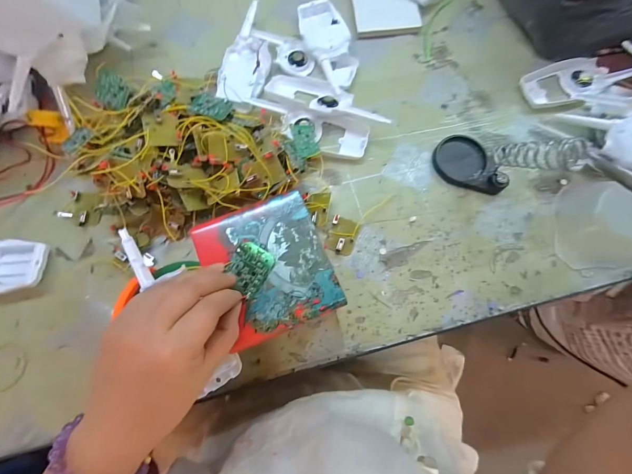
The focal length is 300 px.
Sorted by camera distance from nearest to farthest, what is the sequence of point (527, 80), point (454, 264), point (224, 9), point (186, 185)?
1. point (186, 185)
2. point (454, 264)
3. point (527, 80)
4. point (224, 9)

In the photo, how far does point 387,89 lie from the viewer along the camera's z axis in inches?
17.01

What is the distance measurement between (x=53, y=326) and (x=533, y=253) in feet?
1.847

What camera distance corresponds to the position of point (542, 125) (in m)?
0.410

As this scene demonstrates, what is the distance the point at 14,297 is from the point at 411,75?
1.881ft

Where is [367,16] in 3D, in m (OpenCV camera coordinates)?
(0.076, -0.324, 0.447)

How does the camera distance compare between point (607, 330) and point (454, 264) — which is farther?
point (607, 330)

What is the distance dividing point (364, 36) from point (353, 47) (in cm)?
2.3

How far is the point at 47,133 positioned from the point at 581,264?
2.183 feet

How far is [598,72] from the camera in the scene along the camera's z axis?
42.3 cm

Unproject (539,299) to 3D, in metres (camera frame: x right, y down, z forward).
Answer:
(0.256, 0.072, 0.351)

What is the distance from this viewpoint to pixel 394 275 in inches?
14.00

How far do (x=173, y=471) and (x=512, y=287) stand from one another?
0.413 metres

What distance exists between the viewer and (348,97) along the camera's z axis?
401mm

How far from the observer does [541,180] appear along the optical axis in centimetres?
38.9

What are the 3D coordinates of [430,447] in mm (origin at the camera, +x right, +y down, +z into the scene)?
(118, 218, 314)

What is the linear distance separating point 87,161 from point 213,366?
0.246 metres

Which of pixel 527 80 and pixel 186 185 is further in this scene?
pixel 527 80

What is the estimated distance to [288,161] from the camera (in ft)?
1.083

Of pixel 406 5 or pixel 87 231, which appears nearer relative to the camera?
pixel 87 231

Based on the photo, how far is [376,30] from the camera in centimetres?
44.4

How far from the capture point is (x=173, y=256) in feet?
1.187

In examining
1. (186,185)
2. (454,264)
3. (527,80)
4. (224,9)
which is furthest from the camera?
(224,9)
